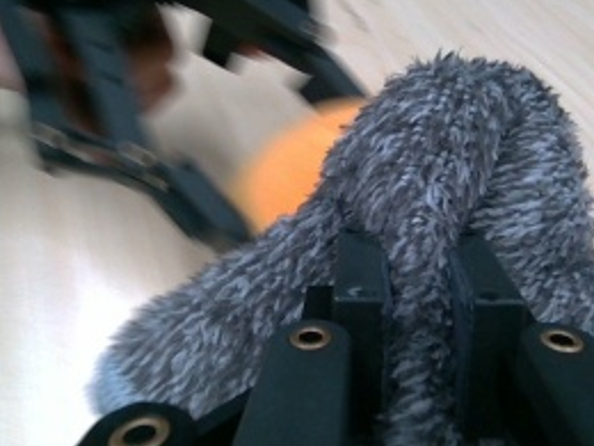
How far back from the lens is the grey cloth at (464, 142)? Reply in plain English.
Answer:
The camera is 8.6 centimeters from the grey cloth at (464, 142).
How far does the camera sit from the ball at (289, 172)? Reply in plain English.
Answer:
Around 12.8 centimeters.
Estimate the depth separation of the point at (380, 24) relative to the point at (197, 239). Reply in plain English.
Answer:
20.5 centimeters behind.
